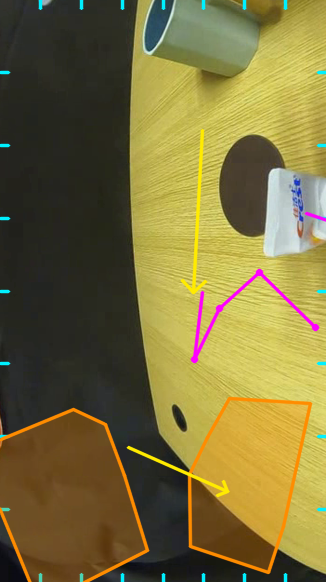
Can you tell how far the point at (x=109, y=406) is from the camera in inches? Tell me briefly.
Depth: 22.7 in.
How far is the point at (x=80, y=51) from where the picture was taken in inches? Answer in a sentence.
The point at (x=80, y=51) sits about 17.4 in away.
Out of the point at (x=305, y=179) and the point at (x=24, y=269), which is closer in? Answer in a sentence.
That's the point at (x=305, y=179).
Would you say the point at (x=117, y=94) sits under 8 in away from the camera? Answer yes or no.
No.
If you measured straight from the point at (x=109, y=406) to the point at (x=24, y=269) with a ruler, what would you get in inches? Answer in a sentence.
They're about 12.3 in apart.
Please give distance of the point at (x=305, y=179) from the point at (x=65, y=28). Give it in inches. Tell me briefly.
Around 24.4 in.
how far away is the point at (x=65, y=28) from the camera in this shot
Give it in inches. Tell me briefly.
Depth: 15.8 in.
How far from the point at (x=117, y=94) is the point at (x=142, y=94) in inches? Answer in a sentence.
That's roughly 3.3 in.
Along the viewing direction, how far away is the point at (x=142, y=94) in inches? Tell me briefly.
About 18.4 in from the camera.
